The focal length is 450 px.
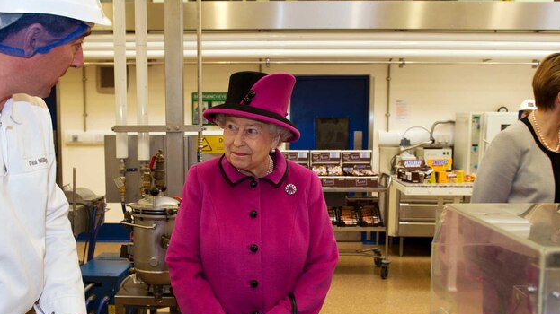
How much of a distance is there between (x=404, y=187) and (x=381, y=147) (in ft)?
4.44

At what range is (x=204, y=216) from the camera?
1.45 meters

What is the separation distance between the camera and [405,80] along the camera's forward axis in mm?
5370

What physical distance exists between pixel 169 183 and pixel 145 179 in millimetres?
288

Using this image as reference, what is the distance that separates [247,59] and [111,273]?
3156 mm

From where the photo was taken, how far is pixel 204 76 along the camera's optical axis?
5.44m

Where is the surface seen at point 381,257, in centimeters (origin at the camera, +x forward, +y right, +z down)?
(446, 100, 99)

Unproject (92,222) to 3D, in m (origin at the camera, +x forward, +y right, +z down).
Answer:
(3.23, -1.31, 0.45)

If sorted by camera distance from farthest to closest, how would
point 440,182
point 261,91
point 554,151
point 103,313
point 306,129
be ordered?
point 306,129
point 440,182
point 103,313
point 554,151
point 261,91

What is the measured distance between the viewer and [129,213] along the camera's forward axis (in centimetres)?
217

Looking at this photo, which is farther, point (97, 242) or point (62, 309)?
point (97, 242)

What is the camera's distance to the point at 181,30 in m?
2.34

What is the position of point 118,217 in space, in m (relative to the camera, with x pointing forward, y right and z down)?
(5.89, -2.06, 0.77)

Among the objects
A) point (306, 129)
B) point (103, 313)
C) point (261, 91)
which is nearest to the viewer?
point (261, 91)

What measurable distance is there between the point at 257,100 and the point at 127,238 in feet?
16.1

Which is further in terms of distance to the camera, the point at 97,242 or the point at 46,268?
the point at 97,242

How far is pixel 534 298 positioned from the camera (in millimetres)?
680

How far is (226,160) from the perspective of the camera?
153 centimetres

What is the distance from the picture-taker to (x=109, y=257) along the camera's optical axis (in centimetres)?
294

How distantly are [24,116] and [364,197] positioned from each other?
396 centimetres

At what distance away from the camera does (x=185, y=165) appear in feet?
7.90

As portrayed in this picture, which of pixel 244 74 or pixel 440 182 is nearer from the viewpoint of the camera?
pixel 244 74

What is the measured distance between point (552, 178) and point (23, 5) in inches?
67.9
